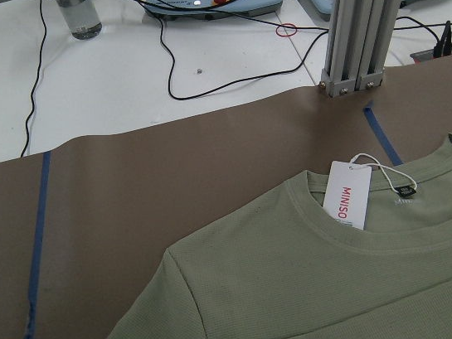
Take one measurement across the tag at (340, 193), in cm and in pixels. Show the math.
Real size ~ 4.1 cm
Edges: (326, 191), (367, 197)
Size in the image = sqrt((367 - 326)**2 + (197 - 191)**2) = 41 px
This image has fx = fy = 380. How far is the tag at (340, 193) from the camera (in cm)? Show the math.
Depth = focal length * real size / size in the image = 380 * 4.1 / 41 = 38.0 cm
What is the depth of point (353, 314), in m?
0.327
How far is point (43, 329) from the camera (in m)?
0.361
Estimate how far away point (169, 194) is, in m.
0.431
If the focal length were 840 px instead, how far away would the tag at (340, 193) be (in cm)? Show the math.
Depth = focal length * real size / size in the image = 840 * 4.1 / 41 = 84.0 cm
